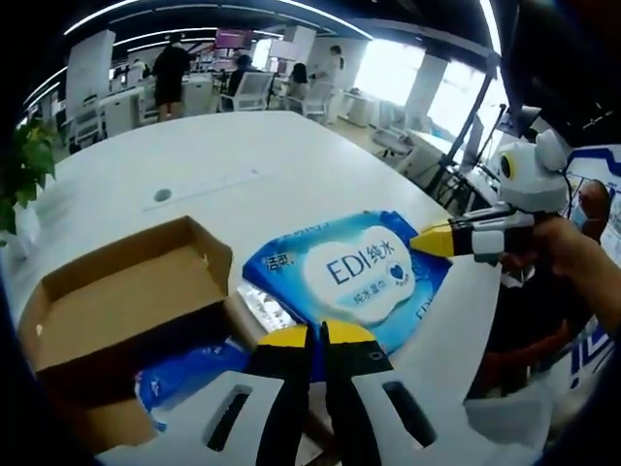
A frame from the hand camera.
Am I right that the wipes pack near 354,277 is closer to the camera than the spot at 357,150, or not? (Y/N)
Y
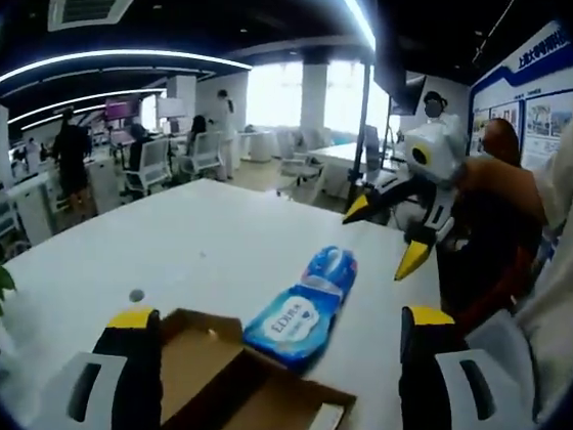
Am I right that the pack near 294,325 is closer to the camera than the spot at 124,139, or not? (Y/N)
Y
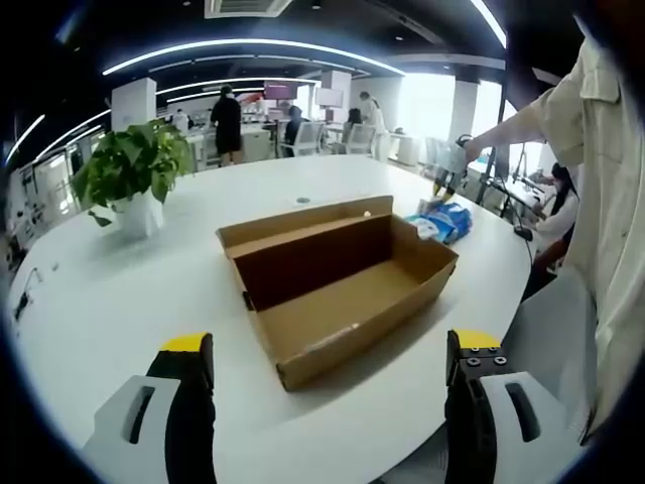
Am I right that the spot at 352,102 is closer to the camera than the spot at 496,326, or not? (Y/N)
N
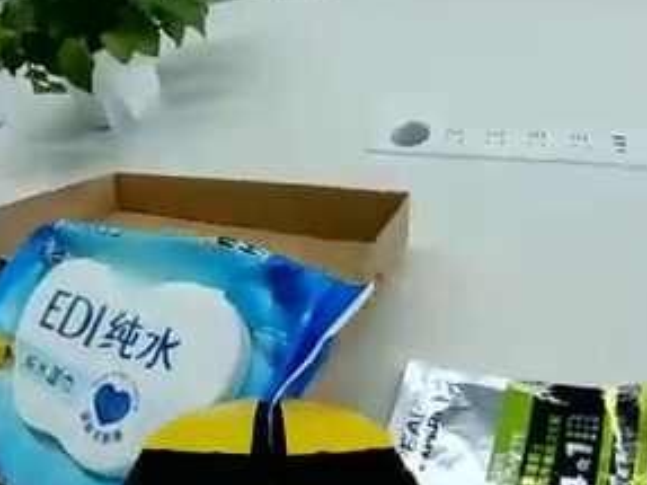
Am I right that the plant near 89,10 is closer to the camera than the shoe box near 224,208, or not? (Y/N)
N
